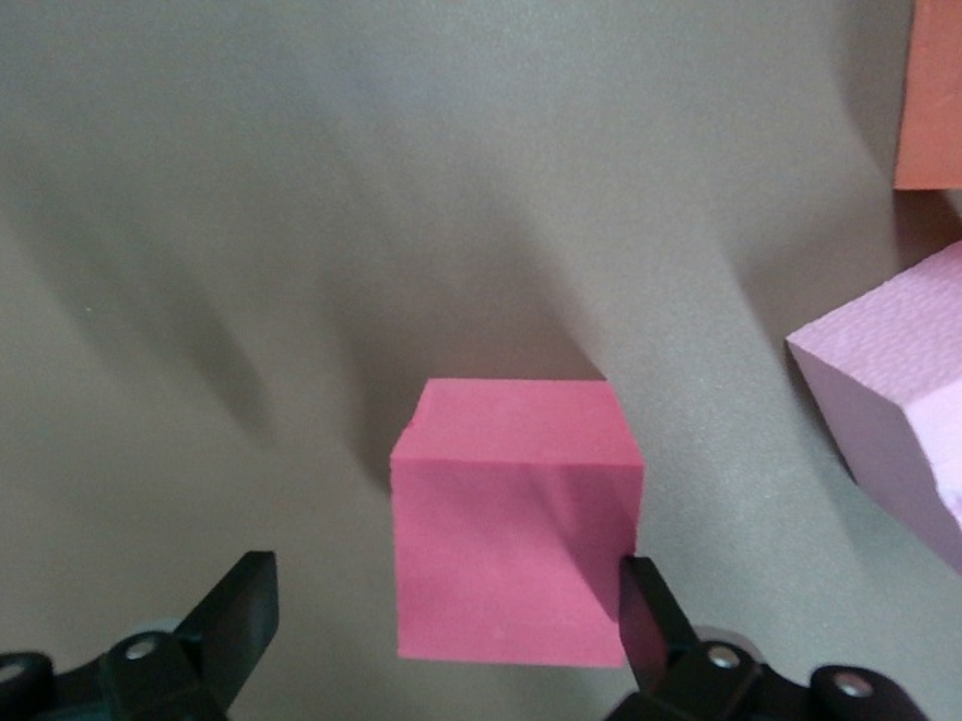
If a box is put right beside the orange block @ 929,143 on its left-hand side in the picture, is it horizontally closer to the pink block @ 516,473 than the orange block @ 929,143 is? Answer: yes
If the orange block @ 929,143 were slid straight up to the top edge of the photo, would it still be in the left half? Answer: no
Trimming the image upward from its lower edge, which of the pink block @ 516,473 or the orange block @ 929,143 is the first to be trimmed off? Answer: the pink block
